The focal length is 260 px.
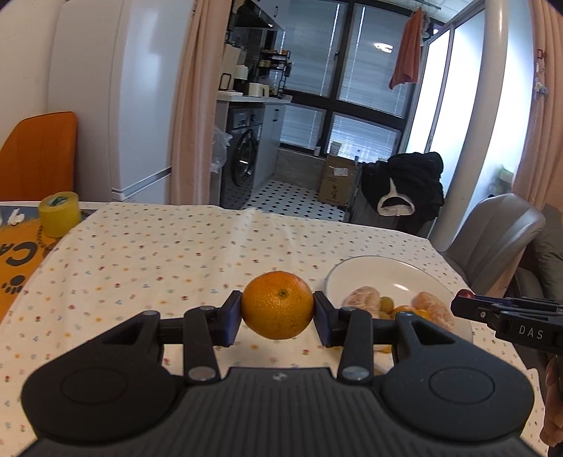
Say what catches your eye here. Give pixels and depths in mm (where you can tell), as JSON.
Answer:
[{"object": "yellow tape roll", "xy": [58, 213], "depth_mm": 309}, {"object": "orange mat", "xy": [18, 253]}, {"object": "white plate", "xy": [369, 271], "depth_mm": 351}]

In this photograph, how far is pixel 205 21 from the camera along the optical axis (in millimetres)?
821

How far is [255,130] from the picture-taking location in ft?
6.232

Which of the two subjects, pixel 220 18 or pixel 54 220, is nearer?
pixel 54 220

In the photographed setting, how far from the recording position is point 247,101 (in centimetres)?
156.2

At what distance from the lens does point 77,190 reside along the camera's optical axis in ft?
2.703

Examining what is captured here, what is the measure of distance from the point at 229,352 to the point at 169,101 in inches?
40.32

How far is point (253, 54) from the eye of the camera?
228.0 cm

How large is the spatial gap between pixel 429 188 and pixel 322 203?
4.923 ft

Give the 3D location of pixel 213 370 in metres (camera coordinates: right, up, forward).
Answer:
(-0.017, -0.036, 0.061)

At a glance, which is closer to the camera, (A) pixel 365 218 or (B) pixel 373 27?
(A) pixel 365 218

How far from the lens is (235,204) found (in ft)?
6.490

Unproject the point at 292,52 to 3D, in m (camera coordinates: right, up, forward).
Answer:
(0.145, 1.979, 2.345)

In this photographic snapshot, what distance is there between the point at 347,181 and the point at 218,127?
141.4 centimetres

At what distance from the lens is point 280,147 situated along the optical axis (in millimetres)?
2772

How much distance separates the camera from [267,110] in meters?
2.023

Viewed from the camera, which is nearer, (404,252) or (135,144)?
(404,252)

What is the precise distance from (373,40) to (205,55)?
208.4cm
